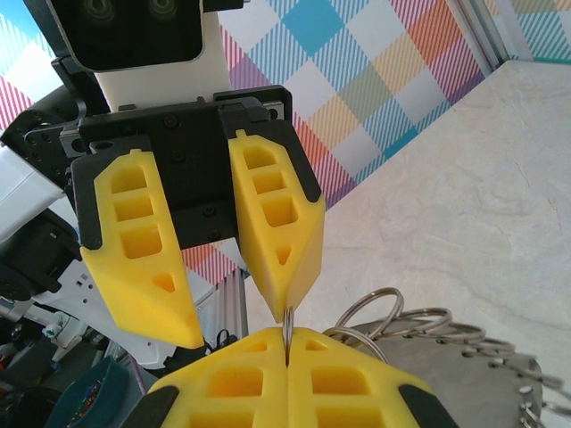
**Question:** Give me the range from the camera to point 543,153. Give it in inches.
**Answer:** About 18.6 inches.

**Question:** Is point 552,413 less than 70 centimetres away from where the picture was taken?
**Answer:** Yes.

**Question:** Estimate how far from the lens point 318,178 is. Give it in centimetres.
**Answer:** The depth is 79.3 centimetres.

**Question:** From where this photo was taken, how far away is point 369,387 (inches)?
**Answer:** Its depth is about 2.5 inches.

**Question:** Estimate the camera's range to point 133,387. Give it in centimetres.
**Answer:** It's roughly 83.1 centimetres from the lens.

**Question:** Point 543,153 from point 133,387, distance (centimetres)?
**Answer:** roughly 93.8 centimetres

